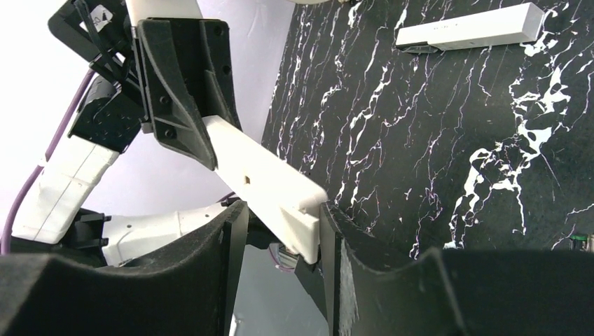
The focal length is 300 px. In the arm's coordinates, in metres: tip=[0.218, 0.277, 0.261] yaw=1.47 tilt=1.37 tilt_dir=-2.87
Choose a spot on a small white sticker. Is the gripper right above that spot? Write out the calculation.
Small white sticker: pixel (104, 13)
Going straight down, the gripper lands at: (287, 207)
Gap right in the picture ≈ -0.141 m
Gap up in the picture ≈ 0.186 m
Picture right, in the arm's axes = (cos(yaw), sin(yaw)) = (cos(1.47), sin(1.47)) = (0.101, 0.995)
Picture up, in the arm's axes = (-sin(yaw), cos(yaw)) = (-0.995, 0.101)
Move = gap right · picture right + gap up · picture up = -0.141 · (0.101, 0.995) + 0.186 · (-0.995, 0.101) = (-0.199, -0.122) m
Target = tip + move = (0.218, 0.277) + (-0.199, -0.122) = (0.019, 0.155) m
Length of the move = √((-0.199)² + (-0.122)²) = 0.233 m
Lined up (within 0.02 m)? 0.233 ≥ 0.02, so no
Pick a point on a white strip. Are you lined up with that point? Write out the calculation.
White strip: pixel (468, 28)
Going straight down, the gripper lands at: (287, 207)
Gap right in the picture ≈ -0.003 m
Gap up in the picture ≈ 0.196 m
Picture right, in the arm's axes = (cos(yaw), sin(yaw)) = (cos(1.47), sin(1.47)) = (0.101, 0.995)
Picture up, in the arm's axes = (-sin(yaw), cos(yaw)) = (-0.995, 0.101)
Move = gap right · picture right + gap up · picture up = -0.003 · (0.101, 0.995) + 0.196 · (-0.995, 0.101) = (-0.195, 0.017) m
Target = tip + move = (0.218, 0.277) + (-0.195, 0.017) = (0.023, 0.294) m
Length of the move = √((-0.195)² + 0.017²) = 0.196 m
Lined up (within 0.02 m)? 0.196 ≥ 0.02, so no
